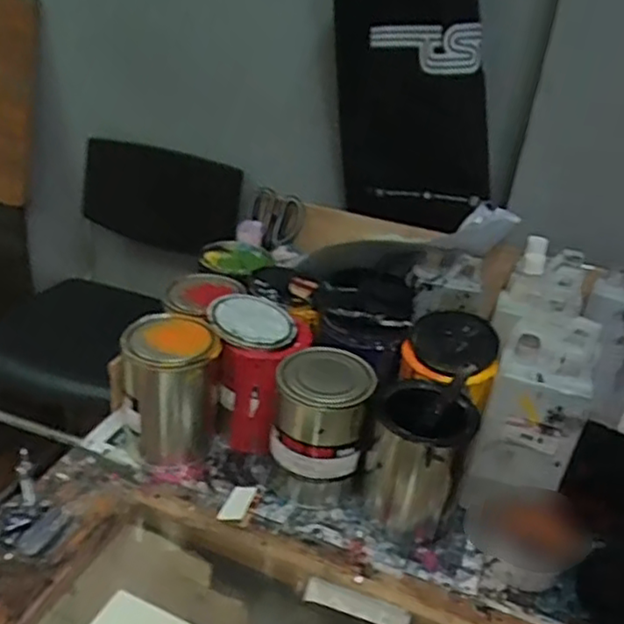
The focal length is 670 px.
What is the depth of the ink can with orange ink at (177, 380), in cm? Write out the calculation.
Edges: (170, 313), (170, 466)
Actual size ≈ 18.3 cm
Size in the image = 466 − 313 = 153 px
Depth = focal length × actual size ÷ size in the image = 670 × 18.3 ÷ 153 = 80.1 cm
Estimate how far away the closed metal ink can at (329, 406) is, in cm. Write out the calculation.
Edges: (322, 346), (322, 480)
Actual size ≈ 14.9 cm
Size in the image = 480 − 346 = 134 px
Depth = focal length × actual size ÷ size in the image = 670 × 14.9 ÷ 134 = 74.5 cm
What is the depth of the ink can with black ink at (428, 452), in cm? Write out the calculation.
Edges: (437, 384), (393, 540)
Actual size ≈ 17.9 cm
Size in the image = √((437 − 393)² + (540 − 384)²) = 162 px
Depth = focal length × actual size ÷ size in the image = 670 × 17.9 ÷ 162 = 74.0 cm
